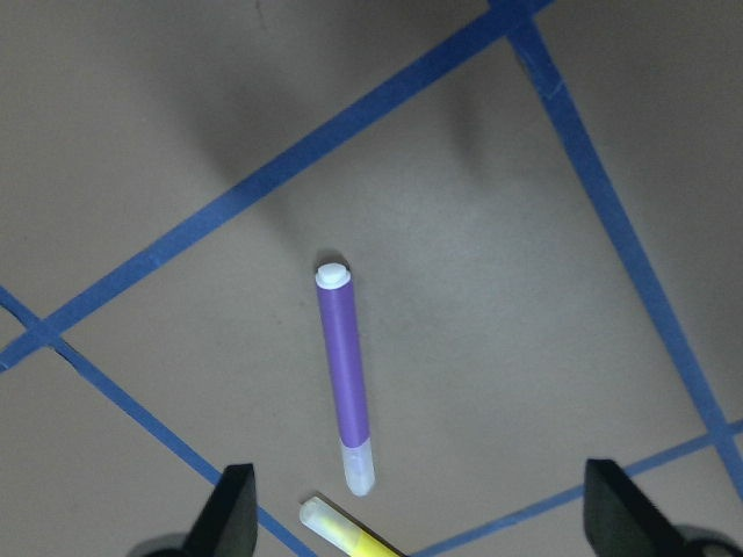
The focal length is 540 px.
Operator: How far are the fingers' ends from the purple pen near (333, 277)?
Robot: 9.0 cm
